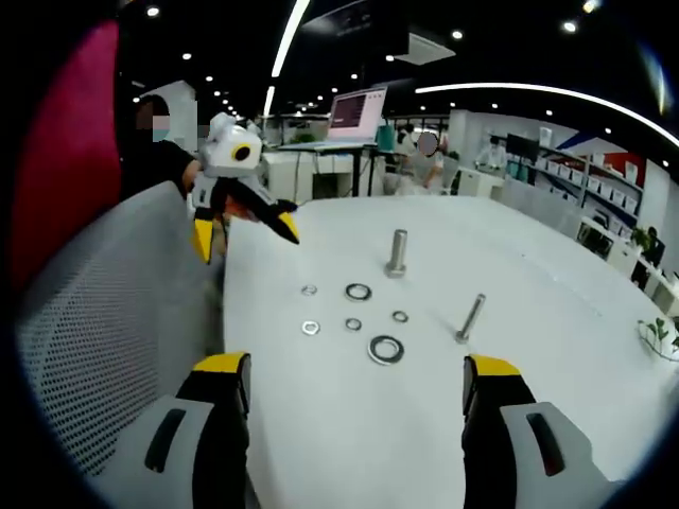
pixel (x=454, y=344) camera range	8.2 inches
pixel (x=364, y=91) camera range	29.2 inches
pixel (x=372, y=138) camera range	29.0 inches
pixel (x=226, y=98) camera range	138.4 inches
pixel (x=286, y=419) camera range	5.3 inches
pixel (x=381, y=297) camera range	10.8 inches
